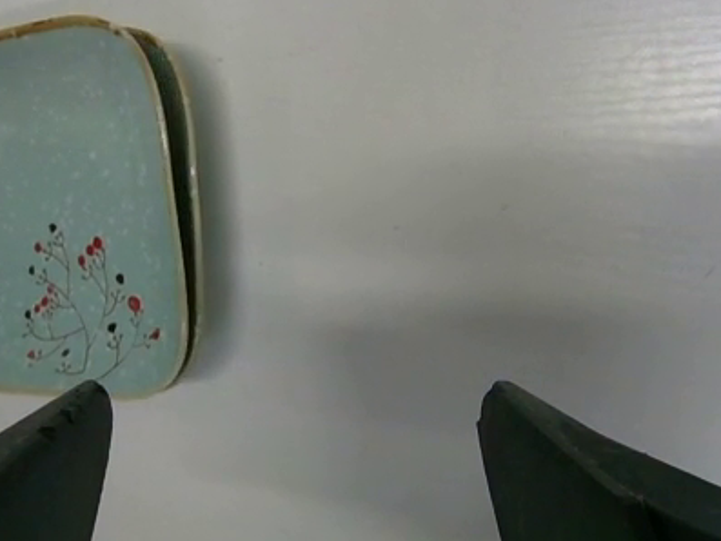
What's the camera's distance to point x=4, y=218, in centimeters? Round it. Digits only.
28
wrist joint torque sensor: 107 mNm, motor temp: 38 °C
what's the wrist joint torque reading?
The wrist joint torque is 107 mNm.
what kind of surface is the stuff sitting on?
A plain, whitish, slightly glossy surface.
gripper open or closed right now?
The gripper is open.
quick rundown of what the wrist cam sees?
Two stacked pale blue-green plates with brown rims sit at the left, partly out of frame. The top one has a painted branch with red and dark berries. Two dark gripper fingers come in from the bottom corners, and the rest of the view is bare.
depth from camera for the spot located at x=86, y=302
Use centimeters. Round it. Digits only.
27
